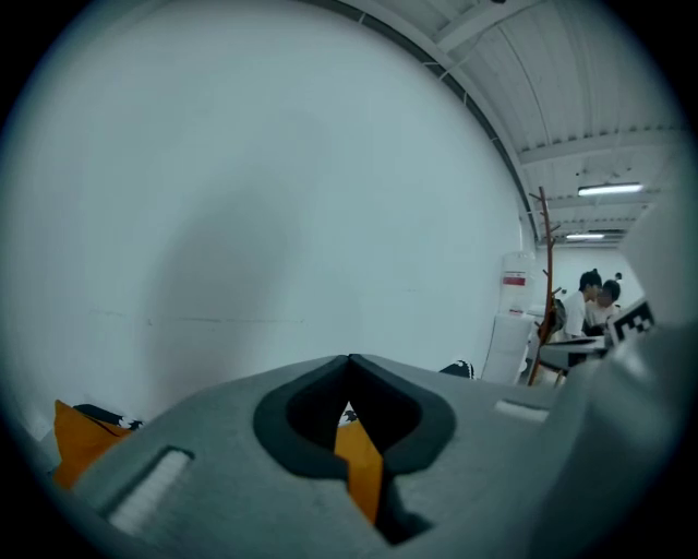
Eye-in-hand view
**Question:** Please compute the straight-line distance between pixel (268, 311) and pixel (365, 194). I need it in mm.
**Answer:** Around 377 mm, point to point.

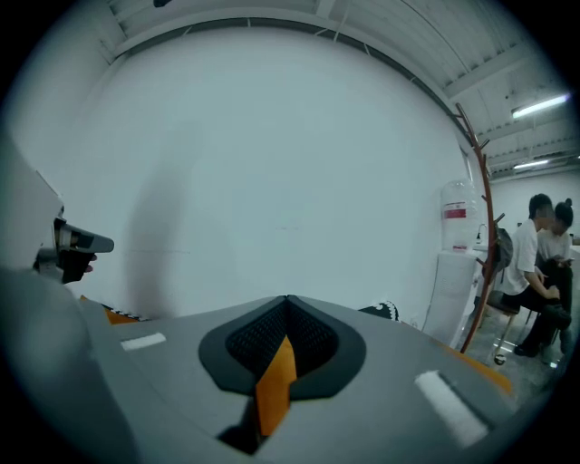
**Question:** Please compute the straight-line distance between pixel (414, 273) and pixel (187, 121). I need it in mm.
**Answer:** Around 1341 mm, point to point.

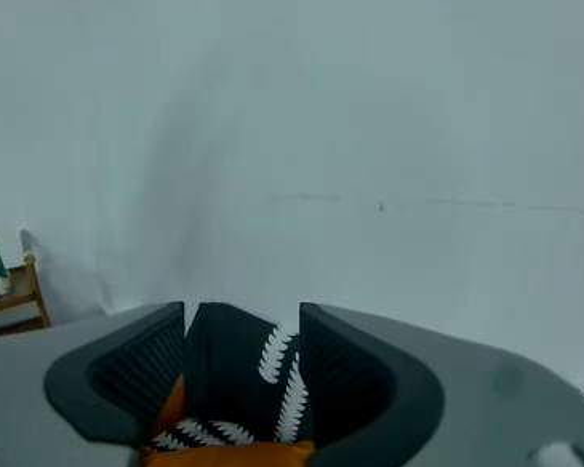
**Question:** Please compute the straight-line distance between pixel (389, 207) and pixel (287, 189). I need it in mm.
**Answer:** Around 173 mm, point to point.

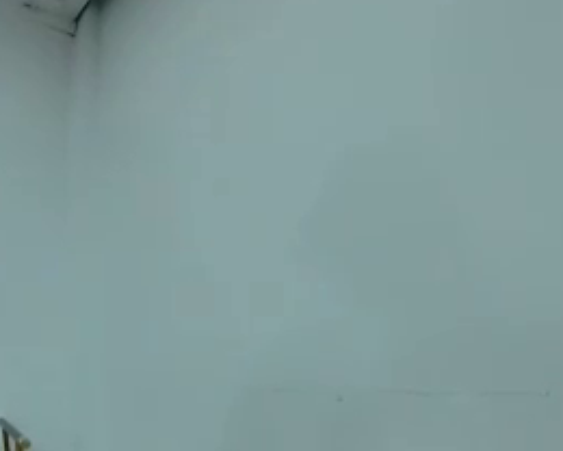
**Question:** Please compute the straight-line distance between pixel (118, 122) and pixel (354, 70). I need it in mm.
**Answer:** Around 883 mm, point to point.

